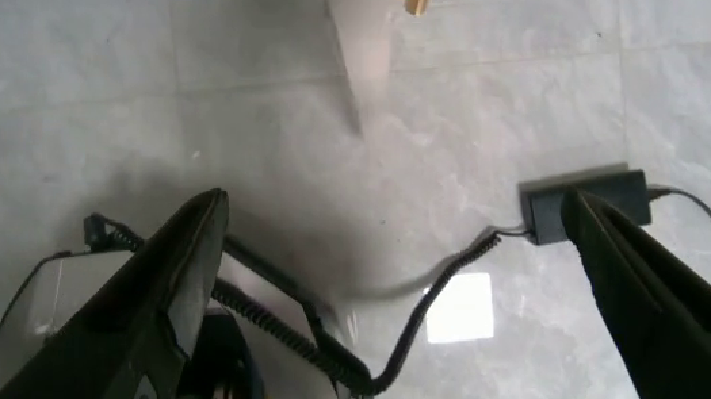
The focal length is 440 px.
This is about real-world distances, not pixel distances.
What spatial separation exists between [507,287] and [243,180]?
526 millimetres

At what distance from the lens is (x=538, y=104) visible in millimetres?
820

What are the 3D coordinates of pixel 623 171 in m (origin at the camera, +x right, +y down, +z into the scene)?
(0.498, -0.052, 0.814)

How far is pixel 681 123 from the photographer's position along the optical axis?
0.813m

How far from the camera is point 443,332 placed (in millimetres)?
819

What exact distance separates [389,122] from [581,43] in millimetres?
384

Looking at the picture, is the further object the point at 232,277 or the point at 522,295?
the point at 522,295

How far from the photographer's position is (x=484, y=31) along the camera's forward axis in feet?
2.678

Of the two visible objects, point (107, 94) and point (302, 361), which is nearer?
point (302, 361)

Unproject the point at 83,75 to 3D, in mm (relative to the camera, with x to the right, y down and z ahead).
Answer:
(-502, -230, 834)

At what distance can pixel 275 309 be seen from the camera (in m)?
0.605

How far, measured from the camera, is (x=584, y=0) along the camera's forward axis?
810 mm

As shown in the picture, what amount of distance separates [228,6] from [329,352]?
62.8cm

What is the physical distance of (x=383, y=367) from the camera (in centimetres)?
85.7

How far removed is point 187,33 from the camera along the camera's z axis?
821 millimetres

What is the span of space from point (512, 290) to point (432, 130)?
0.330 m

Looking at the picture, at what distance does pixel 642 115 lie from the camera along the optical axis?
2.661ft

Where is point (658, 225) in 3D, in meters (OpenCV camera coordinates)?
(0.565, 0.048, 0.811)

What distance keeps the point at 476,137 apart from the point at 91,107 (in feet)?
2.345

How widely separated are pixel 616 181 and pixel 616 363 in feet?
1.140

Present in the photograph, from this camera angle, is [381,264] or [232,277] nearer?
[232,277]
